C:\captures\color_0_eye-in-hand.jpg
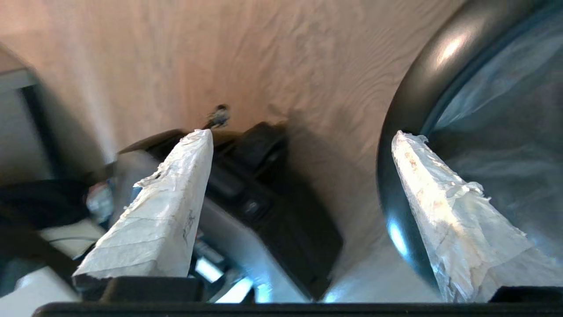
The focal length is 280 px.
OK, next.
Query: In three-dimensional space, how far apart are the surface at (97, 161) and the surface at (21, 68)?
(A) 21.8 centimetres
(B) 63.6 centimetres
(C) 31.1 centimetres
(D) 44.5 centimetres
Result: D
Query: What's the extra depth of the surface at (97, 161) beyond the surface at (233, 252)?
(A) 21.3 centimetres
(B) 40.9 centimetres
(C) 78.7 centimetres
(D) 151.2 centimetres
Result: C
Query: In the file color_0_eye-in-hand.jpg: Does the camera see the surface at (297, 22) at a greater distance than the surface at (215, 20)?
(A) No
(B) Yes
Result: A
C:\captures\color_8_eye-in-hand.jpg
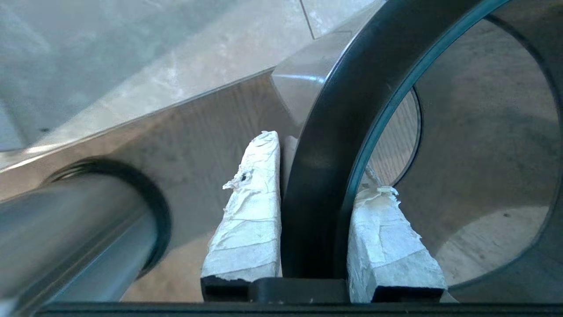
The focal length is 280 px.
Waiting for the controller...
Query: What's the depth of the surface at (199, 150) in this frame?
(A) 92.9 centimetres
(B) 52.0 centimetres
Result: B
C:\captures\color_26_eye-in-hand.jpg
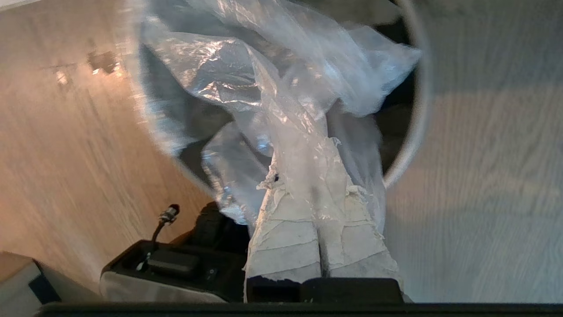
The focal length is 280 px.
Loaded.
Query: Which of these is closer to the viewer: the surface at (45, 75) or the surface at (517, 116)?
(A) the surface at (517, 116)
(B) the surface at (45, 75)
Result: A
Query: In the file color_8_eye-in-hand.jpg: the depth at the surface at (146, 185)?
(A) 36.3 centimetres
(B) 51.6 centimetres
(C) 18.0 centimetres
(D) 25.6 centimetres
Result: B
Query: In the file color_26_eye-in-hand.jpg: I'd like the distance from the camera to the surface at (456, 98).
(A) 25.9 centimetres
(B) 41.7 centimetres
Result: B
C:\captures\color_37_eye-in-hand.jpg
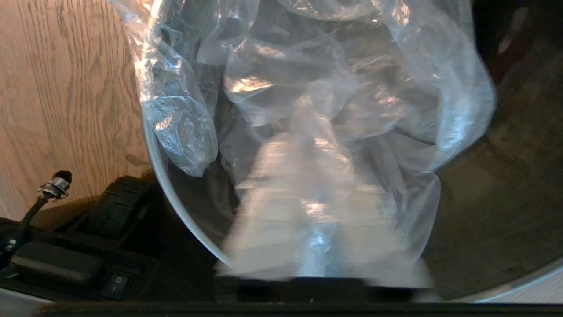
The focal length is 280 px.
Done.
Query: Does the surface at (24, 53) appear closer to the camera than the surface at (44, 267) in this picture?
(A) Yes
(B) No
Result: B
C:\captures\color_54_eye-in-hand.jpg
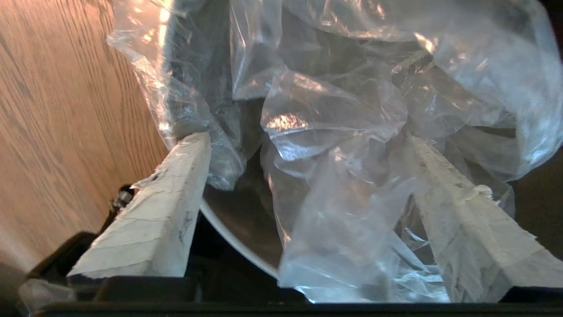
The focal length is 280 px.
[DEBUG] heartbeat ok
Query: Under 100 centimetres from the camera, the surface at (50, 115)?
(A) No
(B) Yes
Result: B
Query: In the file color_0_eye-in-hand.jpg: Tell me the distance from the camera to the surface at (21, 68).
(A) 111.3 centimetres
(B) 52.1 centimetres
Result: A
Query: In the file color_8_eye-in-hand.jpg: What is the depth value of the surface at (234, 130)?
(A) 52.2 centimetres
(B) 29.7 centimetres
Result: A
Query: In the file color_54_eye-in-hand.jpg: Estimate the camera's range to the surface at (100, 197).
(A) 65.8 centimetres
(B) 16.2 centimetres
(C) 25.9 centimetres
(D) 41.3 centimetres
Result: A
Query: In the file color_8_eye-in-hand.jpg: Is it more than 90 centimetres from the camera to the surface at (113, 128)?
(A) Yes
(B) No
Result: B
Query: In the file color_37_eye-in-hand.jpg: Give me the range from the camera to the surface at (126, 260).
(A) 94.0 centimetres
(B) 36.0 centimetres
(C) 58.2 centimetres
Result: B
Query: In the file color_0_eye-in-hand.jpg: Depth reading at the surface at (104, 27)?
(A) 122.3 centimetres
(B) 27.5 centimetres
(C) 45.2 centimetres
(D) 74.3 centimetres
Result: D
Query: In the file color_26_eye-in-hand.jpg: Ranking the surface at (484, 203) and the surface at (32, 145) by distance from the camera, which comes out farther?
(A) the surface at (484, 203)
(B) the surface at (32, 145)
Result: B
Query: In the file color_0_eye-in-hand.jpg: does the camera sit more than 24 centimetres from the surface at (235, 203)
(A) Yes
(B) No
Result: A
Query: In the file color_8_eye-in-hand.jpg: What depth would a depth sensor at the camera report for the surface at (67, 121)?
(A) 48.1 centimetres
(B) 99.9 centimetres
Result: A
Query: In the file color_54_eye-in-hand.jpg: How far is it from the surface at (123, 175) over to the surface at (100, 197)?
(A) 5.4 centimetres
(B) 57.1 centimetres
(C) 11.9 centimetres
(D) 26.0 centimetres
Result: C
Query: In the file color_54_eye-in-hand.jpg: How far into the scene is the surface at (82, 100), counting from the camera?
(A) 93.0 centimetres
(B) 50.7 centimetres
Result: B
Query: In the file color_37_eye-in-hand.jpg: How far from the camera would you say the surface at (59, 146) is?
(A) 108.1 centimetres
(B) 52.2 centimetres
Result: B
